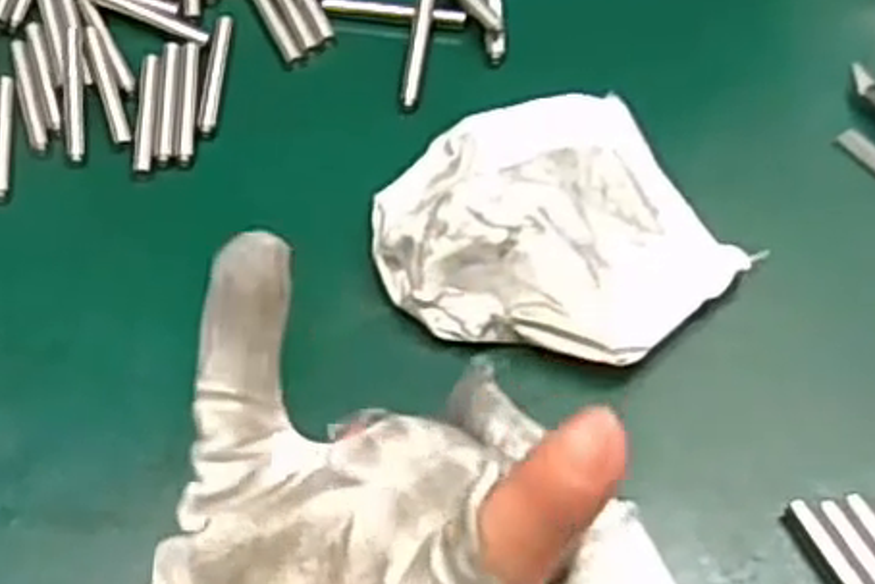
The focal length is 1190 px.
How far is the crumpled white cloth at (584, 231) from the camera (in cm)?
40.2
